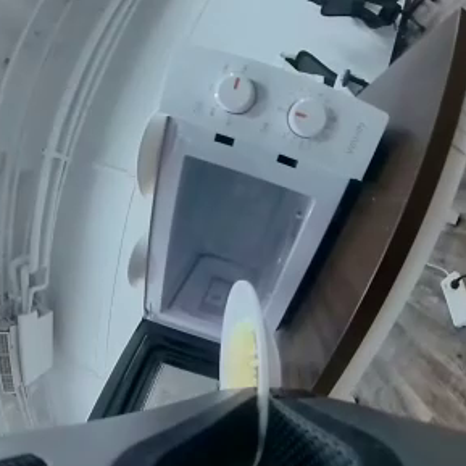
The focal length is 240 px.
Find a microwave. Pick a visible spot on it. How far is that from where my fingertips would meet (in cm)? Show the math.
Where the fingertips would meet: pixel (247, 381), depth ≈ 10.7 cm
Microwave: pixel (250, 155), depth ≈ 27.2 cm
Forward = object depth - fingertip depth = 27.2 - 10.7 = 16.5 cm
Right of the fingertips ≈ -0.7 cm
Down from the fingertips ≈ -18.6 cm
Straight-line distance = √(forward² + right² + down²) = √(16.5² + (-0.7)² + (-18.6)²) = 24.9 cm
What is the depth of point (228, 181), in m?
0.524
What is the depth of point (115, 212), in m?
2.213
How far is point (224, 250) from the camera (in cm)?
61.5
